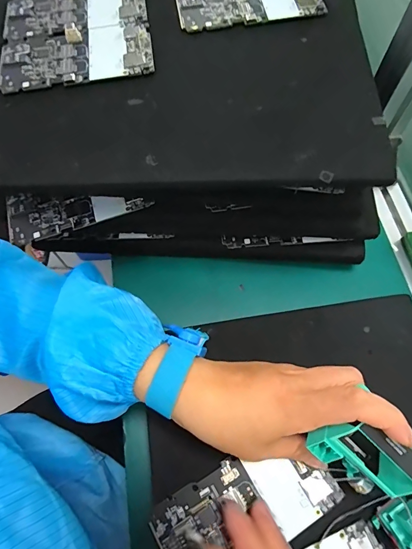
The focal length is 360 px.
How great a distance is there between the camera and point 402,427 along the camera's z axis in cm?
20.5

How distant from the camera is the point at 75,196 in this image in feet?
1.053

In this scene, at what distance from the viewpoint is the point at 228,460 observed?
272 millimetres

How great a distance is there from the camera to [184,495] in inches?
10.34

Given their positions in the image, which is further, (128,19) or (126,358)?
(128,19)

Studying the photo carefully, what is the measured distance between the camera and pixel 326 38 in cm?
30.7

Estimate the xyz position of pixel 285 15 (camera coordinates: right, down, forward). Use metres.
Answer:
(0.072, -0.233, 0.322)

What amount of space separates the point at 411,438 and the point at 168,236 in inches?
9.69

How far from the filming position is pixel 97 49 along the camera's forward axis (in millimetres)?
315

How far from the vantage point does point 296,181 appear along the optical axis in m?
0.258

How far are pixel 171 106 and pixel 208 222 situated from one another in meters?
0.102

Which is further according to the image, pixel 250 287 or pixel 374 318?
pixel 250 287

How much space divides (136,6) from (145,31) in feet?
0.120

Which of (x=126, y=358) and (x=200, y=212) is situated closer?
(x=126, y=358)

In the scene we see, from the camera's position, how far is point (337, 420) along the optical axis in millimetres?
211

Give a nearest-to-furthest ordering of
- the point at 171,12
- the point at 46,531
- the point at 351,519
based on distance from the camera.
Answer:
the point at 46,531 < the point at 351,519 < the point at 171,12

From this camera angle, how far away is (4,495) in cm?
19.6

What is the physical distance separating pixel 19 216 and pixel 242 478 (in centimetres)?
28.9

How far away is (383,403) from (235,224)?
0.623 feet

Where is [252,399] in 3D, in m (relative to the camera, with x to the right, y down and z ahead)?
(0.030, 0.081, 0.232)

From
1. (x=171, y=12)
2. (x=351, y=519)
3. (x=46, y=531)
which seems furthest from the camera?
(x=171, y=12)

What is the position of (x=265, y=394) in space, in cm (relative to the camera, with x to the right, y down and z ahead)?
(3.9, 7.8, 23.2)

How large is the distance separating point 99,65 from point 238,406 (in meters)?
0.296
